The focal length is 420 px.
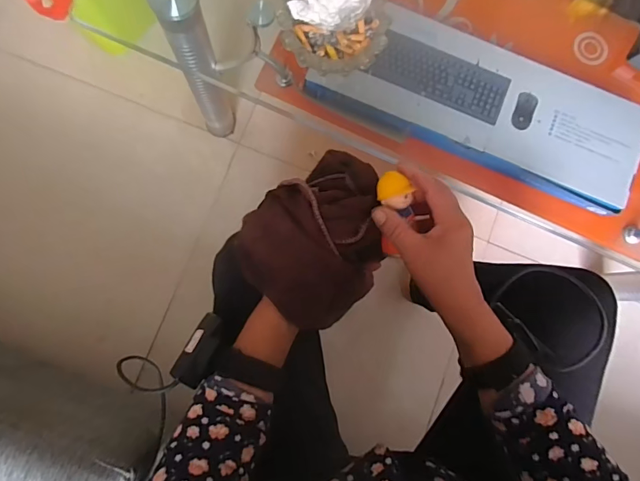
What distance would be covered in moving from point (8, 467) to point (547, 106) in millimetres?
870

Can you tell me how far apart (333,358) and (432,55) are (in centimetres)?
66.6

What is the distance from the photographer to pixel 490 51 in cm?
67.1

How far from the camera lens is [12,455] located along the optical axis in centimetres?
46.0

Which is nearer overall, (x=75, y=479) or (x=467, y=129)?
(x=75, y=479)

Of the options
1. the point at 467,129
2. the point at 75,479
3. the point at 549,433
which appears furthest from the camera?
the point at 467,129

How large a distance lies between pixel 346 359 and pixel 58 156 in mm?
813

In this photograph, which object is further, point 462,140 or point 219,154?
point 219,154

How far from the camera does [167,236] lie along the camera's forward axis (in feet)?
3.184

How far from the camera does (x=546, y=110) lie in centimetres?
67.2

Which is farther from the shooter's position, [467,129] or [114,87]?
[114,87]

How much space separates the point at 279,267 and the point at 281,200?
0.062m

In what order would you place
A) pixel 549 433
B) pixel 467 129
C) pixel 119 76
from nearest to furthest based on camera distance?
1. pixel 549 433
2. pixel 467 129
3. pixel 119 76

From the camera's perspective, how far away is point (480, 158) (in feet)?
2.190

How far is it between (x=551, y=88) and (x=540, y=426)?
0.542m

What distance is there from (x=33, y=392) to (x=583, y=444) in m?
0.654

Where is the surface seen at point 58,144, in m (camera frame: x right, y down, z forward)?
(-0.597, -0.219, 0.956)

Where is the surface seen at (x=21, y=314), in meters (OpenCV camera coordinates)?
(-0.649, 0.160, 0.911)

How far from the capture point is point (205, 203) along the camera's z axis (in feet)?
3.186

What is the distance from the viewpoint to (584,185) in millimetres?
673

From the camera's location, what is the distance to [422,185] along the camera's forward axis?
39.2 cm

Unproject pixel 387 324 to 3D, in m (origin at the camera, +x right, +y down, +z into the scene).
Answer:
(0.166, 0.204, 1.024)

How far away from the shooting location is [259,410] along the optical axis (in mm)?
384
